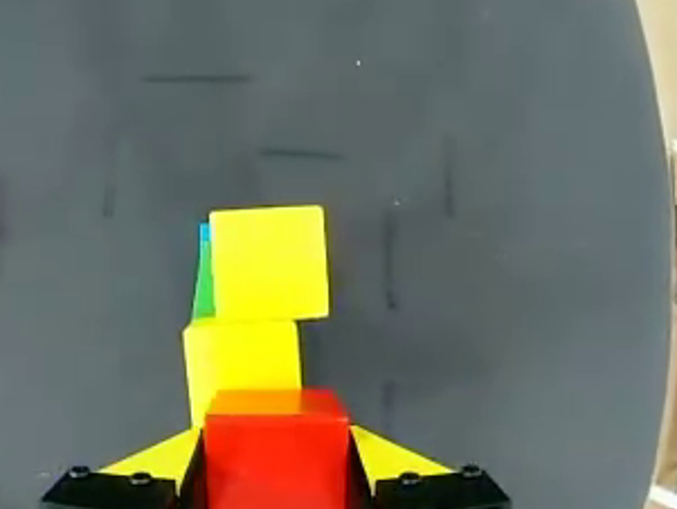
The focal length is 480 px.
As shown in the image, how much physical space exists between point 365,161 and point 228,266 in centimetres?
11.7

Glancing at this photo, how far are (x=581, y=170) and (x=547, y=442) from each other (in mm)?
154

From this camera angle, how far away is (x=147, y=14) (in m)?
0.202

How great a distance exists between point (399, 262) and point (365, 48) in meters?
0.108

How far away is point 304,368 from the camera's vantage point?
211 mm

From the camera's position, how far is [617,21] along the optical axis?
263 millimetres

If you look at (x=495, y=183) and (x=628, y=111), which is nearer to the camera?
(x=495, y=183)

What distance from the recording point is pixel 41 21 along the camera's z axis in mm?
190

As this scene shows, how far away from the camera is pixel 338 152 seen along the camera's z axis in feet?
0.713

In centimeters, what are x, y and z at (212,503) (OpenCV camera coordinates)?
(-2.7, 5.6, 9.3)

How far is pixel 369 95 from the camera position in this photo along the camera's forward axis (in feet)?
0.729

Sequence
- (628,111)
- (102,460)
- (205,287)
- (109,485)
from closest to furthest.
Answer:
1. (109,485)
2. (205,287)
3. (102,460)
4. (628,111)

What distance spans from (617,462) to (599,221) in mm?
151

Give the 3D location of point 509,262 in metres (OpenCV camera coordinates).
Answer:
(0.087, 0.004, 0.232)

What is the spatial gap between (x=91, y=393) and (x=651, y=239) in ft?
1.068

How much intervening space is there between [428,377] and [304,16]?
0.614 feet

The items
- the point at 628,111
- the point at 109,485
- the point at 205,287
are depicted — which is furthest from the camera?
the point at 628,111

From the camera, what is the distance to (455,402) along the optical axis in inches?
8.76

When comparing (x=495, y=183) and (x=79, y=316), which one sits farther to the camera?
(x=495, y=183)

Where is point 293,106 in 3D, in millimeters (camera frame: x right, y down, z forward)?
(-20, -69, 214)

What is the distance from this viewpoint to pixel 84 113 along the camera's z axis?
0.637ft

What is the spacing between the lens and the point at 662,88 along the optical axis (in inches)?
45.81

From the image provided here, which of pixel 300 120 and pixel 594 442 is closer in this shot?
pixel 300 120
